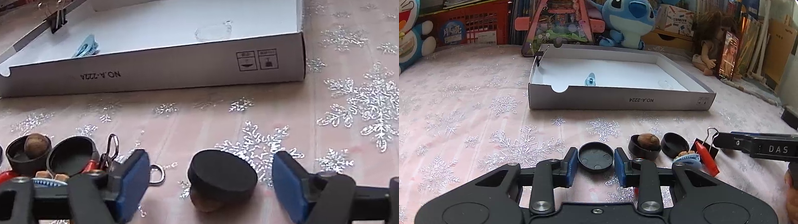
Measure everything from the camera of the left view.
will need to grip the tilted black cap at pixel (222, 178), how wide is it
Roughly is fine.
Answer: 3 cm
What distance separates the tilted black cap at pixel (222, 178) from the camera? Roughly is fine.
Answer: 15 cm
